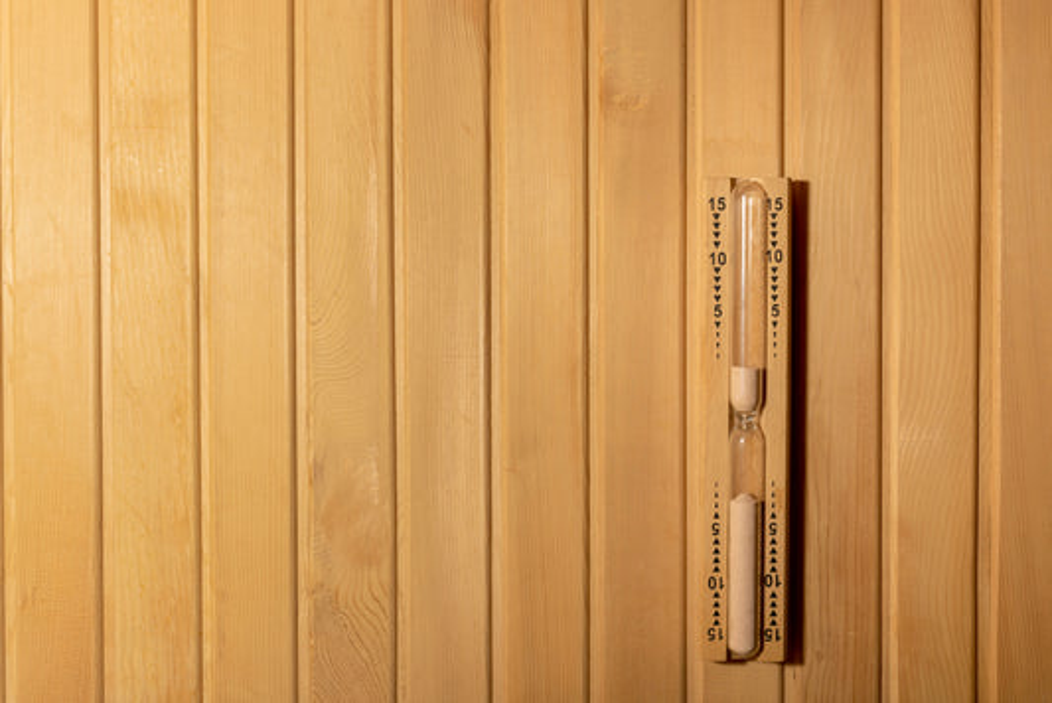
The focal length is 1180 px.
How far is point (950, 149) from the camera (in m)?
0.715
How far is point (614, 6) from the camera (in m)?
0.723
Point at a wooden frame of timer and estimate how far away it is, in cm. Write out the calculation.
Location: (721, 415)
Opposite edges: (733, 178), (756, 660)
Span in pixels = sqrt((756 - 733)**2 + (660 - 178)**2) = 483 px
Actual span ~ 28.9 cm
Distance from the camera = focal length * actual span / span in pixels = 1180 * 28.9 / 483 = 70.6 cm
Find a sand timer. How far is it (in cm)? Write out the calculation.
Location: (743, 417)
Opposite edges: (743, 180), (743, 658)
Span in pixels = 658 - 180 = 478 px
Actual span ~ 28.6 cm
Distance from the camera = focal length * actual span / span in pixels = 1180 * 28.6 / 478 = 70.6 cm
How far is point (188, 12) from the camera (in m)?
0.721
